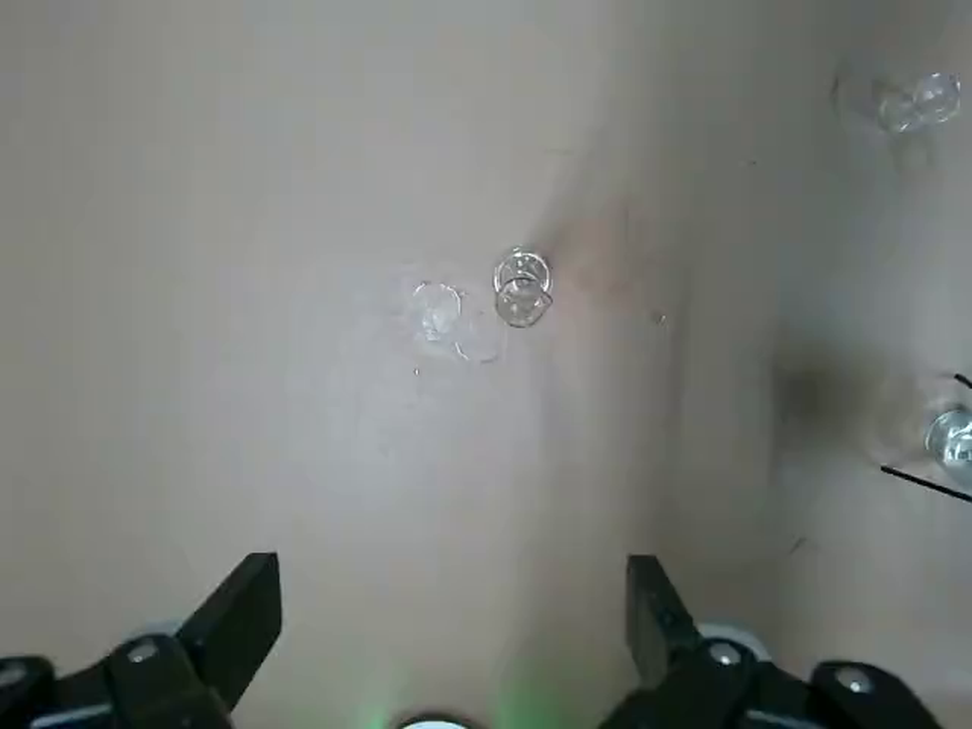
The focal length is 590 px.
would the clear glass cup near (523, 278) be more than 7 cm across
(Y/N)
N.
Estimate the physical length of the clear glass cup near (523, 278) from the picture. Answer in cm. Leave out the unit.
7.8
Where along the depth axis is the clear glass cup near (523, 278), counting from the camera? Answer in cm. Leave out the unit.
58.2
